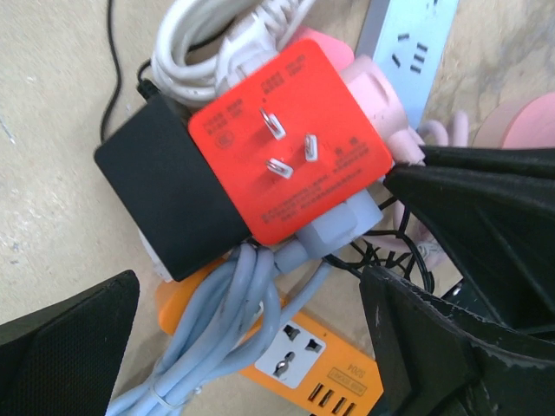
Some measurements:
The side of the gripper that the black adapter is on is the left.
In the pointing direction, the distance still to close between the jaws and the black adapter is 3.2 cm.
